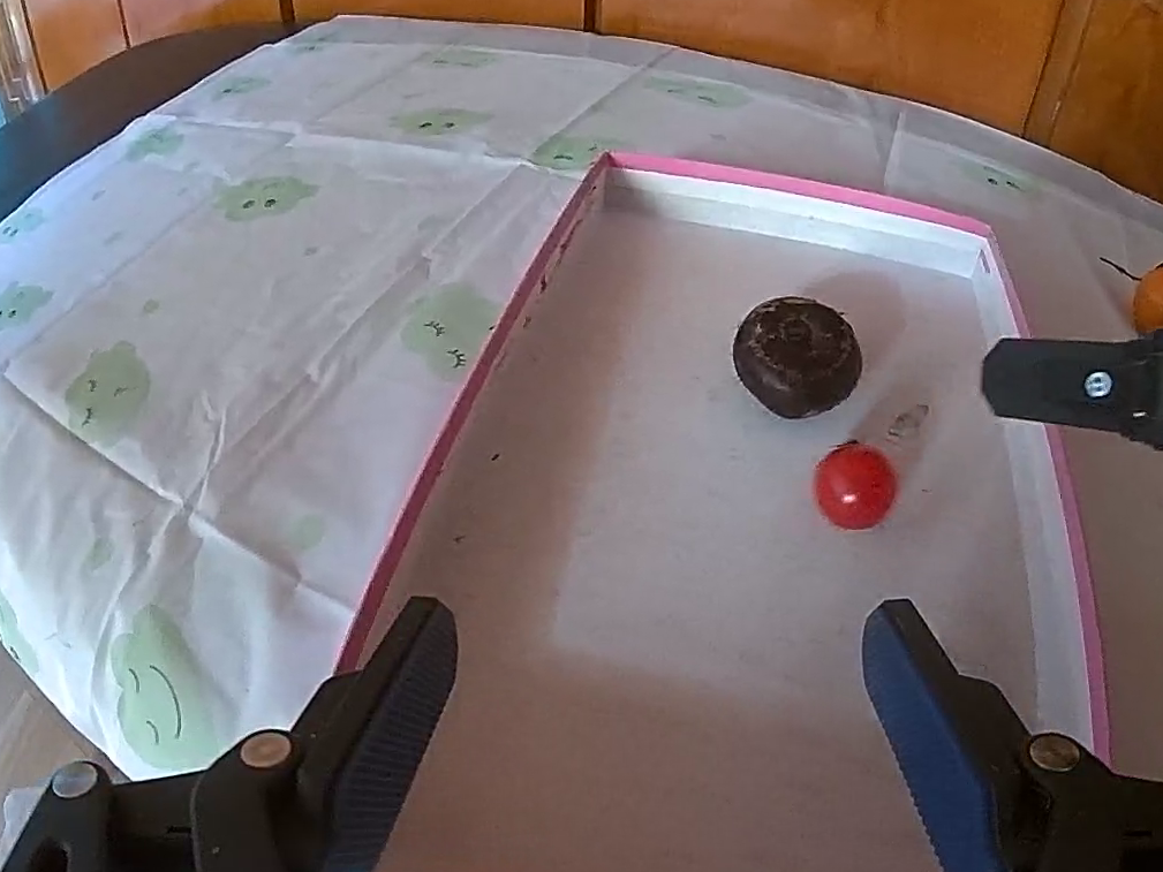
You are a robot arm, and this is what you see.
width of the dark round fruit at (793,349) in scene	1.7 inches
straight-line distance the shallow pink-rimmed box at (659,771) to the dark round fruit at (793,349)	5.5 inches
depth reading for the dark round fruit at (793,349)	9.2 inches
